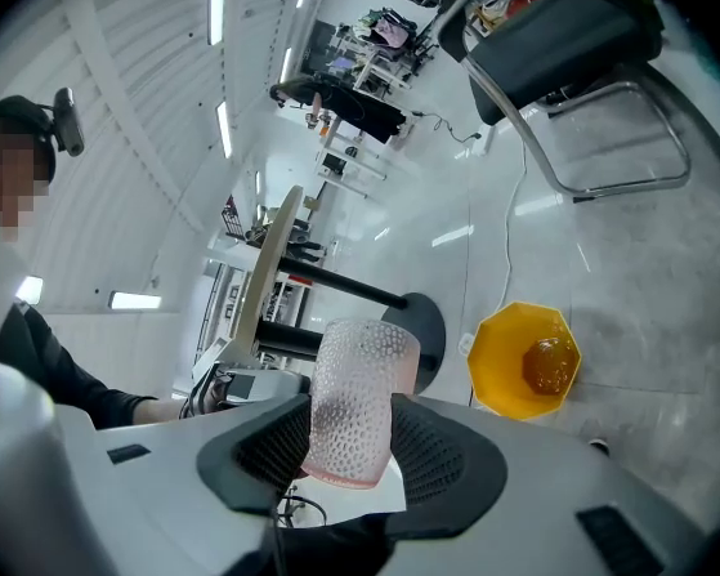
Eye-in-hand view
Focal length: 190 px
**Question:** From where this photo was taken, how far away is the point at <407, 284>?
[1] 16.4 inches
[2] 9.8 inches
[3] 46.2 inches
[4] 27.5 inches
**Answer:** 3

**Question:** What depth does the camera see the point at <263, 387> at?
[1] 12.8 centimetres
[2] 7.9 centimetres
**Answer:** 1

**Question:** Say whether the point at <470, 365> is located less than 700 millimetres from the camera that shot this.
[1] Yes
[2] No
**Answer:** 1

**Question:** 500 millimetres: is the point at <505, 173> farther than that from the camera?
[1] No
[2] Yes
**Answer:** 2

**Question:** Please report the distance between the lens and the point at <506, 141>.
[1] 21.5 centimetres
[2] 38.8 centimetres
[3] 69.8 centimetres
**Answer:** 3

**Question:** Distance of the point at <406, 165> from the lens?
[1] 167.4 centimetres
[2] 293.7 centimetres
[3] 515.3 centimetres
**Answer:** 1

